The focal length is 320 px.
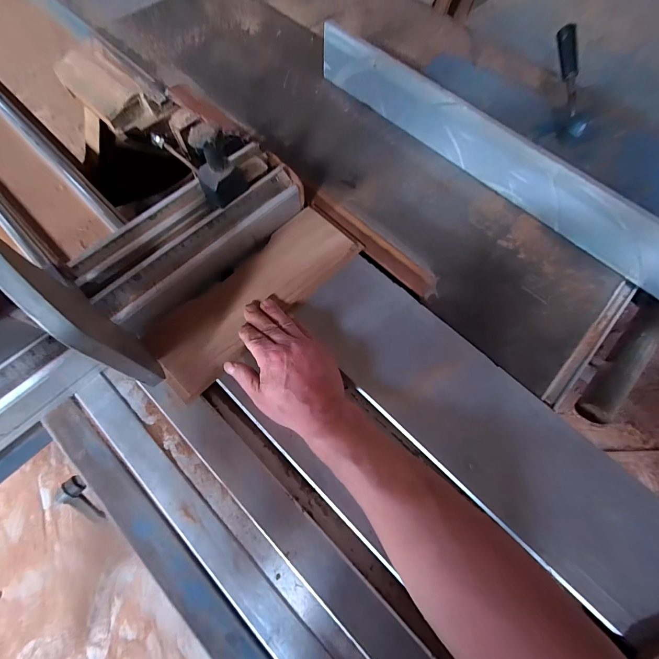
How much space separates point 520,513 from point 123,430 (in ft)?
1.423

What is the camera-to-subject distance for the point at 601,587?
12.54 inches

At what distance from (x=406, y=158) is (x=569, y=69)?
22.5cm

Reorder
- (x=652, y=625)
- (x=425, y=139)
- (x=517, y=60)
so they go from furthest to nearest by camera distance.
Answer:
(x=517, y=60)
(x=425, y=139)
(x=652, y=625)

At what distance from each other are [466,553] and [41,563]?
4.484 feet

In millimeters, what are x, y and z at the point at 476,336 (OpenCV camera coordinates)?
(187, 8, 411)

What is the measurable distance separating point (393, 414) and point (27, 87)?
7.620 ft

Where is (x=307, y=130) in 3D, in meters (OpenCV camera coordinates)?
(-0.035, -0.321, 0.522)

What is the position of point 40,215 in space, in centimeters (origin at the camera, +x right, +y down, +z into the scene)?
(-50.7, -20.0, 56.7)

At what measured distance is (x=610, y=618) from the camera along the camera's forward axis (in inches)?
12.14

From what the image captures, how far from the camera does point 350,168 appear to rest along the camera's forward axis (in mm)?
496

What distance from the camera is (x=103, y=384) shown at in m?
0.370

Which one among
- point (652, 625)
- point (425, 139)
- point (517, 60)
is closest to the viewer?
point (652, 625)

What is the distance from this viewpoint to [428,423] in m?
0.364

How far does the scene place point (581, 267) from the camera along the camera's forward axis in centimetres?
44.4

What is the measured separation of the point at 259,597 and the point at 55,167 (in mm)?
767

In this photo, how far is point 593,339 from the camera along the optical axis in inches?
16.25

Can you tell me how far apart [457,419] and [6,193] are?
81.8 centimetres

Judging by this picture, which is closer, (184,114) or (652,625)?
(652,625)

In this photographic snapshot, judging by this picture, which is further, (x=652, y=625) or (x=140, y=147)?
(x=140, y=147)

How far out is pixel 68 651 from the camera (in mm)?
903

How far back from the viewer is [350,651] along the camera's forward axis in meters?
0.290

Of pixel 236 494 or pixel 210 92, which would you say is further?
pixel 210 92
